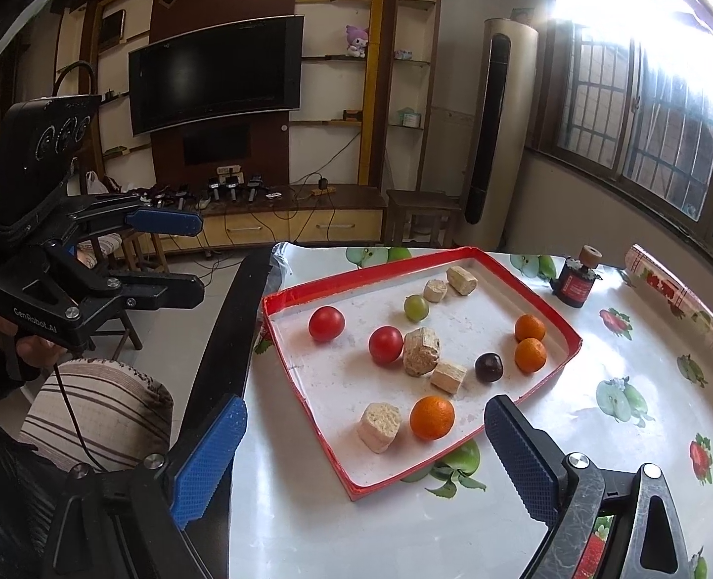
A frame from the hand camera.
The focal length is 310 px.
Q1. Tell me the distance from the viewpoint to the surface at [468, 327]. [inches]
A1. 12.5 inches.

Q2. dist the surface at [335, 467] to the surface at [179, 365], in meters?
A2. 1.256 meters.

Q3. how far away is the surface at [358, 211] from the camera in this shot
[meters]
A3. 1.816 meters.

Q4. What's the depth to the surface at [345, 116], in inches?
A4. 72.4 inches.

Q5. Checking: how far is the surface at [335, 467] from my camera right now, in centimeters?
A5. 16.8 centimeters.

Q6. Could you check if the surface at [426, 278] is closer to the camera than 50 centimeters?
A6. Yes.

